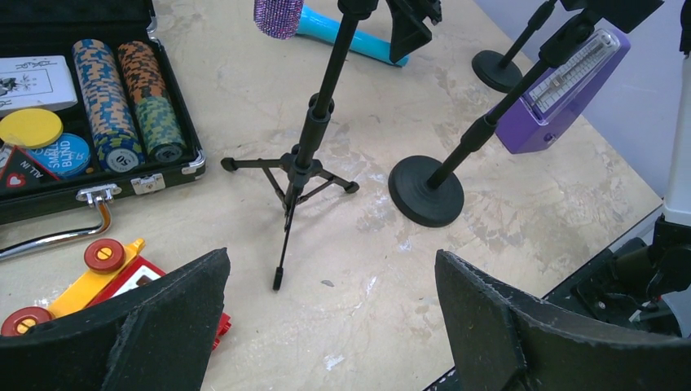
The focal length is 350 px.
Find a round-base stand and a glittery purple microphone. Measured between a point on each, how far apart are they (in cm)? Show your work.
Round-base stand: pixel (430, 205), depth ≈ 46.2 cm
Glittery purple microphone: pixel (283, 19), depth ≈ 28.3 cm
Gap in the image plane ≈ 22.2 cm
Depth gap = 46.2 − 28.3 = 17.9 cm
Straight-line distance = √(gap in the image plane² + depth gap²) = √(22.2² + 17.9²) = 28.5 cm
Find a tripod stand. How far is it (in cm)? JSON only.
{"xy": [298, 163], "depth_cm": 32.5}
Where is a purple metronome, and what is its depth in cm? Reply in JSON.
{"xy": [540, 116], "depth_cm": 55.1}
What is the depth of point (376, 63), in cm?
60.6
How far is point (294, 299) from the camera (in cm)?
36.4
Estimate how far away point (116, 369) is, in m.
0.073
